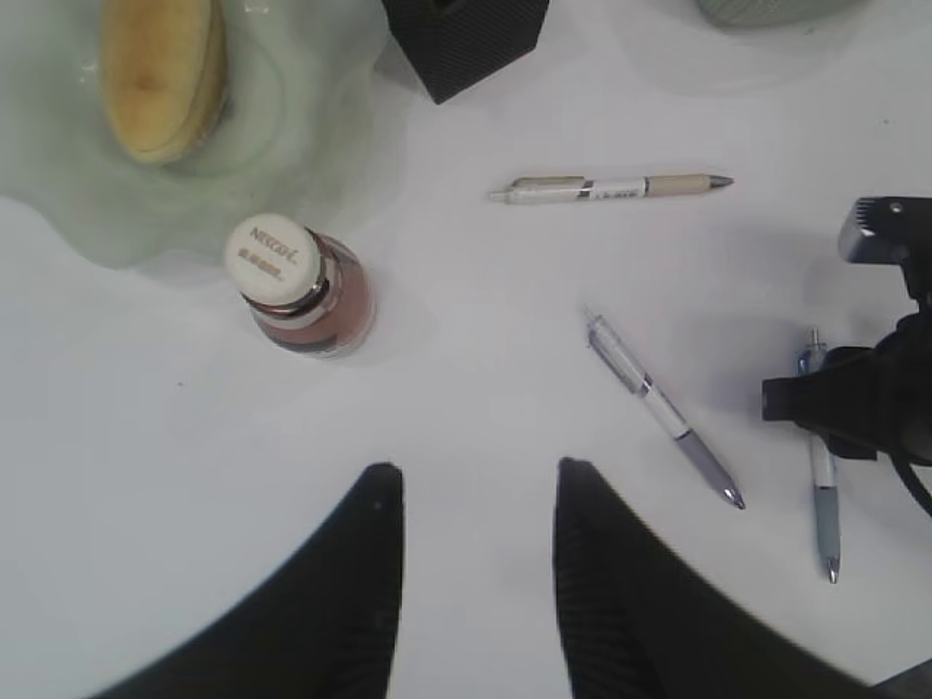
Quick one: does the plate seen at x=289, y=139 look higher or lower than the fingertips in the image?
Higher.
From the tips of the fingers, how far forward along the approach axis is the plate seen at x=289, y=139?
13.0 inches.
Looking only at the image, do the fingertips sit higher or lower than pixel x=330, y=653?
Higher.
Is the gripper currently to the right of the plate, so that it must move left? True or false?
True.
